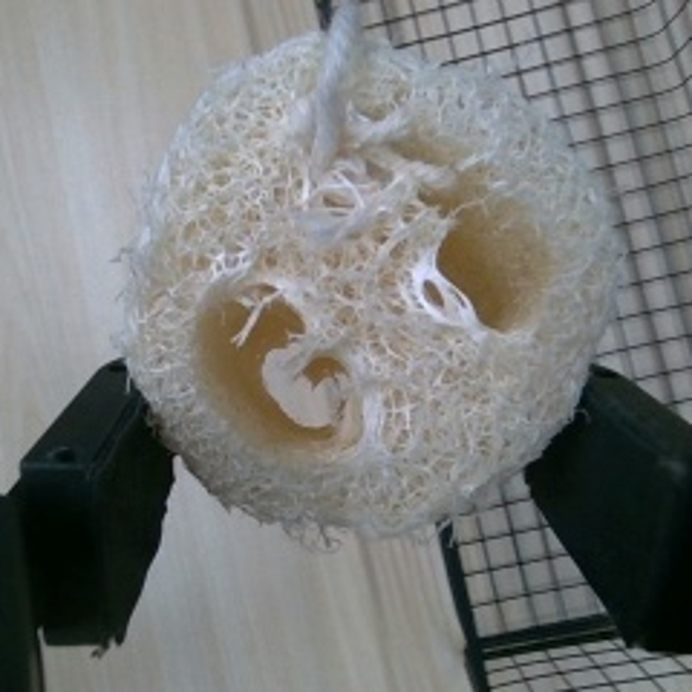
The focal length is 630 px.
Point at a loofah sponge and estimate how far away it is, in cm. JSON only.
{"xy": [370, 295], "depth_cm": 7.3}
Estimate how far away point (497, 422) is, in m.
0.07
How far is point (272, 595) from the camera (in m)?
0.28
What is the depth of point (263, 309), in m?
0.08
